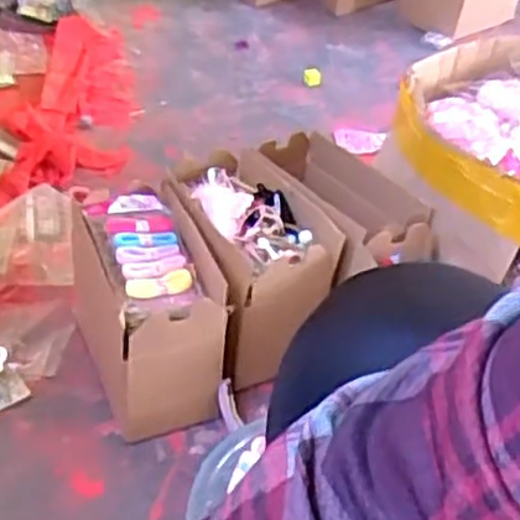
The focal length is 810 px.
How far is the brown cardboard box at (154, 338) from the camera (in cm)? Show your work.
Edge pixels: (166, 185), (203, 422)
True span ~ 25.7 cm
Span in pixels = sqrt((203 - 166)**2 + (422 - 185)**2) = 240 px
Distance = focal length * true span / span in pixels = 810 * 25.7 / 240 = 86.7 cm
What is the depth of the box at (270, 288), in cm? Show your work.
Edge pixels: (205, 160), (270, 380)
True span ~ 25.8 cm
Span in pixels = sqrt((270 - 205)**2 + (380 - 160)**2) = 229 px
Distance = focal length * true span / span in pixels = 810 * 25.8 / 229 = 91.3 cm
